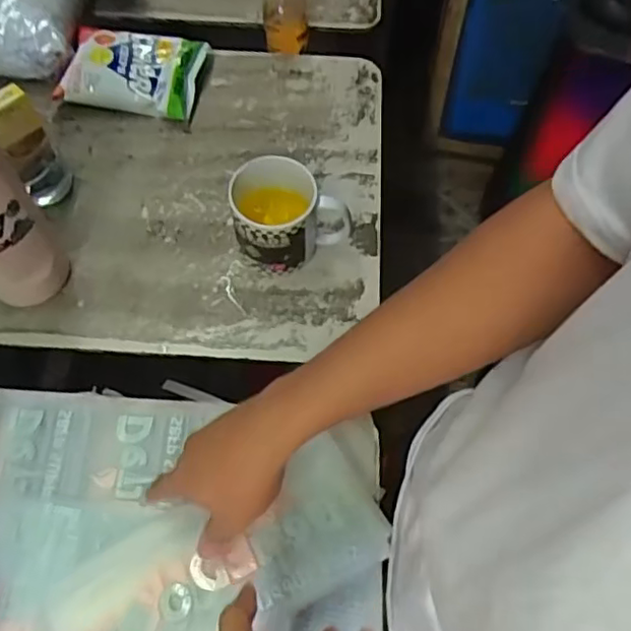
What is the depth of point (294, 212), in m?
0.611
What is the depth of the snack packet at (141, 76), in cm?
77.0
